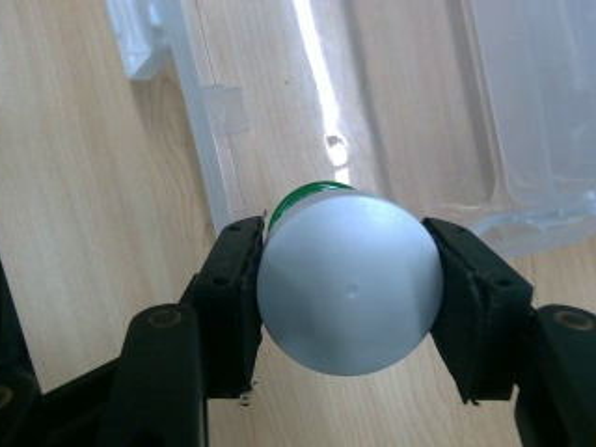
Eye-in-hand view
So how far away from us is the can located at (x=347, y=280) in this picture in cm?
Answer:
~8.2 cm
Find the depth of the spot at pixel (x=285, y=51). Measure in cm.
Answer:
~26.8 cm
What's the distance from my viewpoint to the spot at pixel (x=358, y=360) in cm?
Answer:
~8.6 cm
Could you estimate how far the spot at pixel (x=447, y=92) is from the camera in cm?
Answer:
~27.6 cm
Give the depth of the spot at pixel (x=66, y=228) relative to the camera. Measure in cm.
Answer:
~26.5 cm
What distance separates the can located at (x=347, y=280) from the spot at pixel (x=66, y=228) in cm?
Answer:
~24.3 cm
